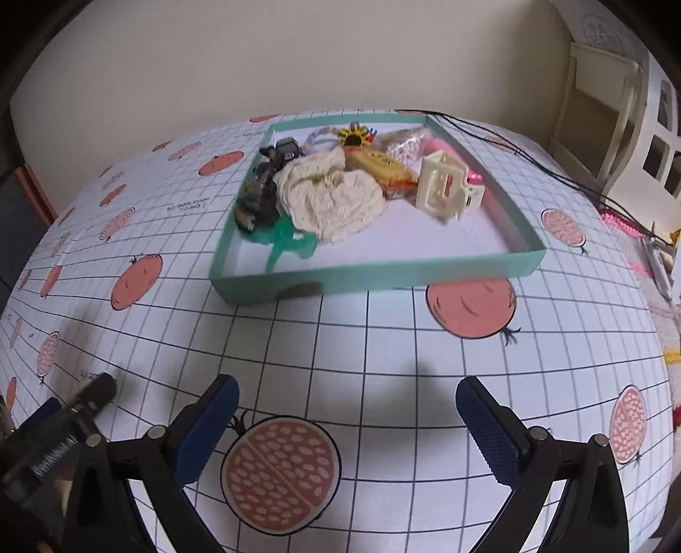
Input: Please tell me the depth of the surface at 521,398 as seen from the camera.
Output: 12.2 centimetres
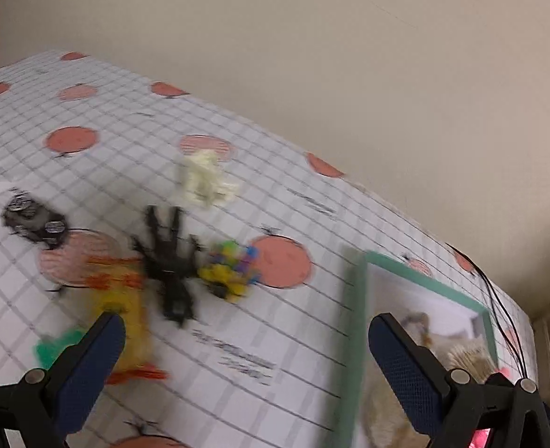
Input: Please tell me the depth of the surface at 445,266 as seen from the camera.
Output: 38.0 centimetres
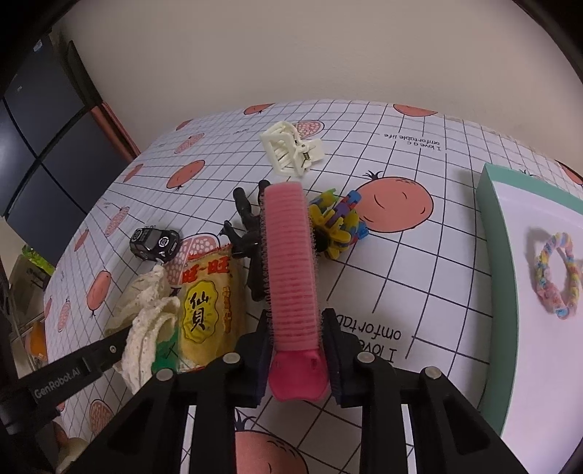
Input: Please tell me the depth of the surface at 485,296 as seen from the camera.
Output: 10.4 centimetres
